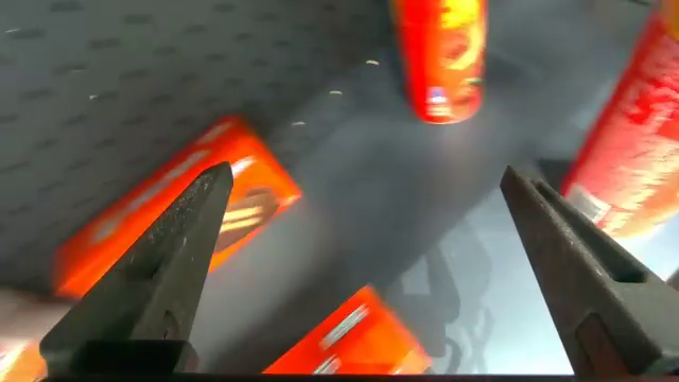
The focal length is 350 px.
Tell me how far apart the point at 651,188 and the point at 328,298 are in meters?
0.22

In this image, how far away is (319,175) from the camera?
0.34 m

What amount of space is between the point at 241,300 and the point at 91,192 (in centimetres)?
14.1

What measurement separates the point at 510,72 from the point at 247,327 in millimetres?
342

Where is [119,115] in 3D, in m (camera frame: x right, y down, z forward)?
(-0.136, -0.048, 0.212)

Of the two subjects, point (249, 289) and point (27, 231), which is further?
point (249, 289)

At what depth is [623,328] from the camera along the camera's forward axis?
0.227 ft

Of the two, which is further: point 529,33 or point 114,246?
point 529,33

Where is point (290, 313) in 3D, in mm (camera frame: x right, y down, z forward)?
(-41, 97, 282)

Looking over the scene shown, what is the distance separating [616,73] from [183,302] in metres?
0.39

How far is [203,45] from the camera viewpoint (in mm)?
221

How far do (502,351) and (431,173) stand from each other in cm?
15.1

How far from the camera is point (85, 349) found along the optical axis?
62mm

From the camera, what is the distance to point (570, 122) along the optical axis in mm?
300

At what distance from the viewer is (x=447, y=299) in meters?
0.25

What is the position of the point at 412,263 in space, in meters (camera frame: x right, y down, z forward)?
(0.056, 0.055, 0.275)

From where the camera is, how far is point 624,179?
0.20m

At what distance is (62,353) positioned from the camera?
0.06m

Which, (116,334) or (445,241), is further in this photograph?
(445,241)

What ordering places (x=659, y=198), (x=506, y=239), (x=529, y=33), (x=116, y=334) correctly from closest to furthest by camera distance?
1. (x=116, y=334)
2. (x=659, y=198)
3. (x=506, y=239)
4. (x=529, y=33)

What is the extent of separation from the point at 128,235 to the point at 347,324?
173 millimetres

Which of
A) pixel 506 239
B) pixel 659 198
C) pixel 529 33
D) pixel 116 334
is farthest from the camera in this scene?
pixel 529 33

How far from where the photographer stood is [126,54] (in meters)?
0.20
